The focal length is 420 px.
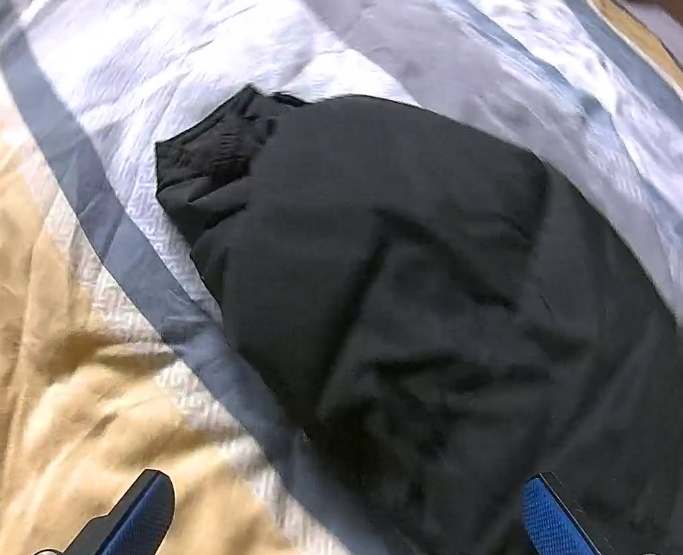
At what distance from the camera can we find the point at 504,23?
398mm

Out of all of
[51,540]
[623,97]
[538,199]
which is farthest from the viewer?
[623,97]

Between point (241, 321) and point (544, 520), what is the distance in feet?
0.340

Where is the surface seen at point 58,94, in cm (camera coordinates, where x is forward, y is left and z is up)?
(18.1, 15.8, 11.3)

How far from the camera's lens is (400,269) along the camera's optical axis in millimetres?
131

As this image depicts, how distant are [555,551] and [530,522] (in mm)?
17

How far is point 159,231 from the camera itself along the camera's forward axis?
0.171 m

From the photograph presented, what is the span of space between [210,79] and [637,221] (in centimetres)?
33.7

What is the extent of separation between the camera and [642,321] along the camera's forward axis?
151mm

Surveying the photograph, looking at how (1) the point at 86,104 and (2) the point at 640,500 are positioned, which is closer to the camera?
(2) the point at 640,500

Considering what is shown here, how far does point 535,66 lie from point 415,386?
39.5 cm

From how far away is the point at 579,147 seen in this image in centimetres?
30.7

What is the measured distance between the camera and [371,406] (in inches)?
4.72

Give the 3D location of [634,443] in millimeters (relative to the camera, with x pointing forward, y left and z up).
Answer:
(128, -120, -61)

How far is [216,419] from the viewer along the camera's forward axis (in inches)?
5.75

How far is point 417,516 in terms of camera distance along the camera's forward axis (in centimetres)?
11.8

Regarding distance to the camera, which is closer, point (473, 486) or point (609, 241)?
point (473, 486)

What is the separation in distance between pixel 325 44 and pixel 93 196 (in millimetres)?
181

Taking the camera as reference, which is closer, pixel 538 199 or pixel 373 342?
pixel 373 342

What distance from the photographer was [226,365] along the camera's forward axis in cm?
15.7

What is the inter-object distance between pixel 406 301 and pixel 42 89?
0.772ft

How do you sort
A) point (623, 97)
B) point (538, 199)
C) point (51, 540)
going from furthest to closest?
point (623, 97), point (538, 199), point (51, 540)

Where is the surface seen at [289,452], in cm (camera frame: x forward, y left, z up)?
(14.7, 2.0, -6.5)
